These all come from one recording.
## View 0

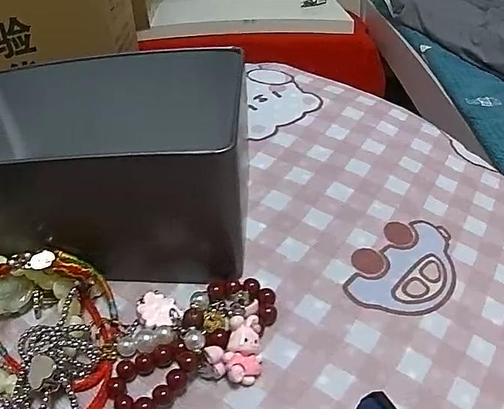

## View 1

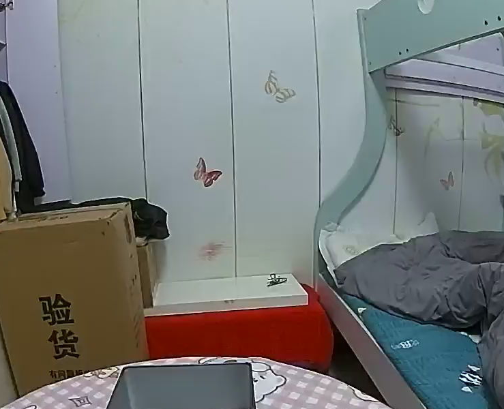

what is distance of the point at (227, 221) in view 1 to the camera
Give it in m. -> 1.929
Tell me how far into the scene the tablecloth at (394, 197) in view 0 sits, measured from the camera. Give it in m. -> 0.242
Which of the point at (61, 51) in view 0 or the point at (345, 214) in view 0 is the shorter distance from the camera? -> point at (345, 214) in view 0
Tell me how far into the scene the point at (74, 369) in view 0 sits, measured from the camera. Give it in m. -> 0.164
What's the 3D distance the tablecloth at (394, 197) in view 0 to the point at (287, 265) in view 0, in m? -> 0.077
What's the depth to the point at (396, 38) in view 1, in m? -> 1.556
